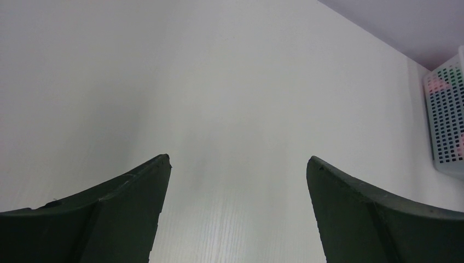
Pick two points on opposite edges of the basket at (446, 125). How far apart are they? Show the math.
Physical span ≈ 29.1 cm
Opposite edges: (443, 63), (443, 173)
Span in the image = 173 - 63 = 110 px
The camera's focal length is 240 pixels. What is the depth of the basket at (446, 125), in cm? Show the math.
Depth = focal length × physical span / span in the image = 240 × 29.1 / 110 = 63.5 cm
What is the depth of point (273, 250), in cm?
34.5
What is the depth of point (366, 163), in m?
0.481
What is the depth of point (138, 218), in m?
0.104
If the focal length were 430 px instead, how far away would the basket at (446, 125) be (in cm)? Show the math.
Depth = focal length × physical span / span in the image = 430 × 29.1 / 110 = 113.8 cm
